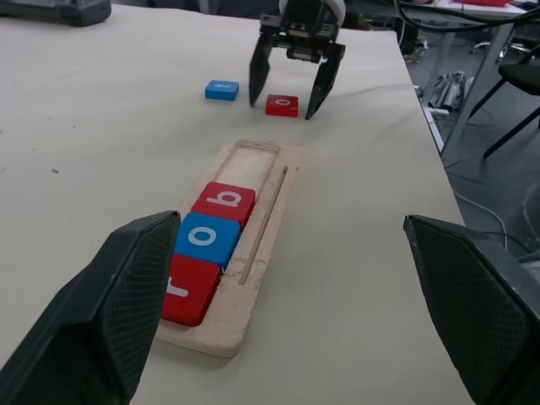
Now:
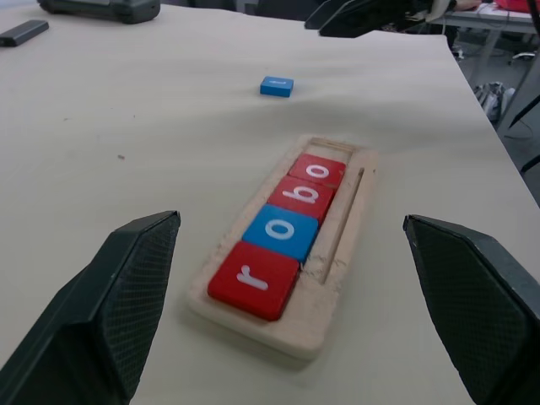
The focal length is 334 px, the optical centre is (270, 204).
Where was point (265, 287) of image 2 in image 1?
[186, 294]
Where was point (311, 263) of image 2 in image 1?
[233, 265]
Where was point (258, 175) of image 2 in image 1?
[196, 181]
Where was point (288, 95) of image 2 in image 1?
[233, 99]
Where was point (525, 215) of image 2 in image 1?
[444, 207]
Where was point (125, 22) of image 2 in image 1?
[73, 25]
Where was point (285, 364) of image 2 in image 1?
[203, 363]
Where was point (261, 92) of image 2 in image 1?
[207, 96]
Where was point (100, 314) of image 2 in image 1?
on the gripper
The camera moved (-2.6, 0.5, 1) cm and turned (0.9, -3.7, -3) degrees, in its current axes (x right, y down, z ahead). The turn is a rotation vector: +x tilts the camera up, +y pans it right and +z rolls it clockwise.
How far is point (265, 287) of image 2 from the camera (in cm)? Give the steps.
Same point in image 1: (186, 294)
Lens distortion: small
Corrected for the turn = (186, 294) rotated by (-0.9, 3.7, 3) degrees = (204, 294)
Disparity in x = 204 - 265 = -61 px
Pixels from centre = 204 - 270 = -66 px
Depth = (focal length · move right - pixels from centre · move ahead) / disparity = (334 · (-2.6) - (-66) · 1) / (-61) = (-868.4 - (-66)) / (-61) = -802.4 / (-61) = 13.2 cm
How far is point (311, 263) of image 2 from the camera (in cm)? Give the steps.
Same point in image 1: (233, 265)
Lens distortion: small
Corrected for the turn = (233, 265) rotated by (-0.9, 3.7, 3) degrees = (251, 269)
Disparity in x = 251 - 311 = -60 px
Pixels from centre = 251 - 270 = -19 px
Depth = (focal length · move right - pixels from centre · move ahead) / disparity = (334 · (-2.6) - (-19) · 1) / (-60) = (-868.4 - (-19)) / (-60) = -849.4 / (-60) = 14.2 cm
